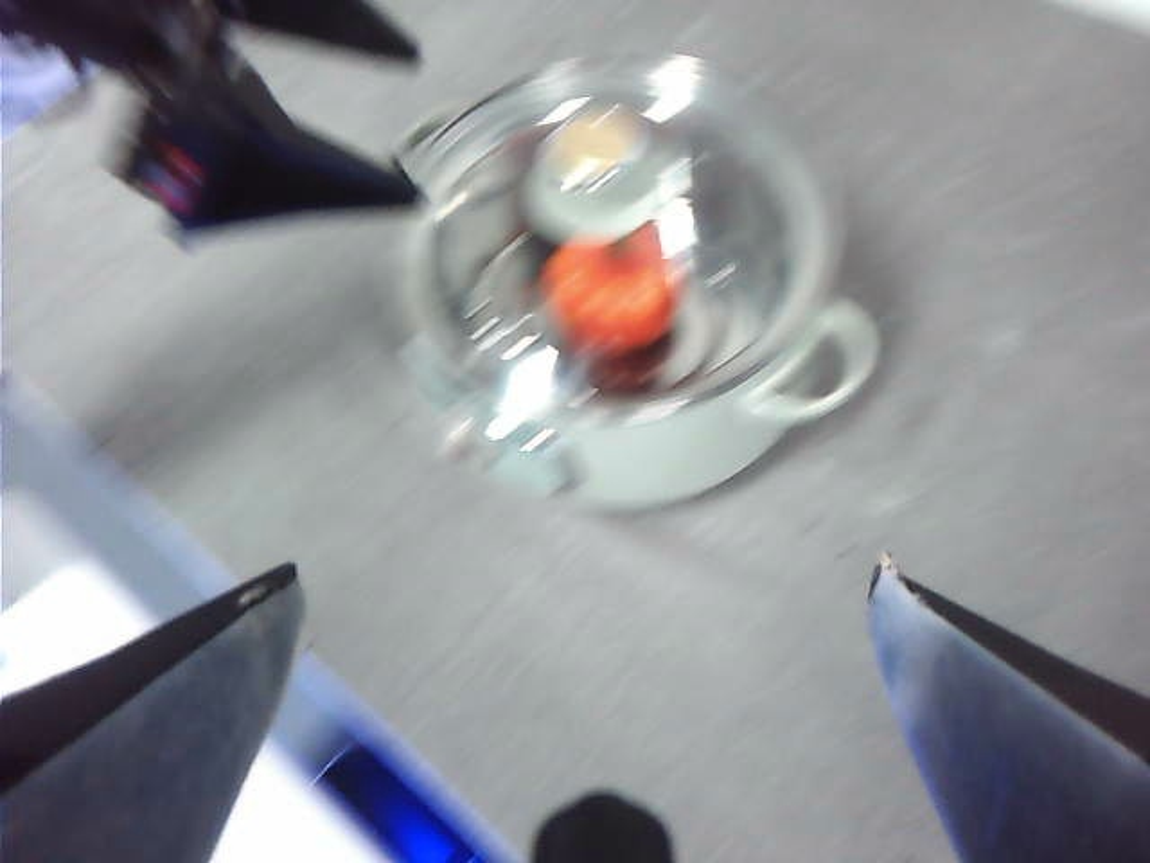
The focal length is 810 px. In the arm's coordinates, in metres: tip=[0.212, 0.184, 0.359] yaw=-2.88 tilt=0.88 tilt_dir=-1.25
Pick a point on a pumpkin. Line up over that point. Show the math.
Pumpkin: pixel (611, 293)
Spot straight below the gripper: (625, 792)
Gap right in the image: about -0.002 m
Gap up in the image: about 0.250 m
Image right, in the arm's axes = (cos(yaw), sin(yaw)) = (cos(-2.88), sin(-2.88)) = (-0.966, -0.259)
Image up, in the arm's axes = (-sin(yaw), cos(yaw)) = (0.259, -0.966)
Move = gap right * image right + gap up * image up = -0.002 * (-0.966, -0.259) + 0.250 * (0.259, -0.966) = (0.067, -0.241) m
Target = tip + move = (0.212, 0.184) + (0.067, -0.241) = (0.279, -0.057) m
Distance to move = sqrt(0.067^2 + (-0.241)^2) = 0.250 m
Already lined up (within 0.02 m)? 0.250 >= 0.02, so no
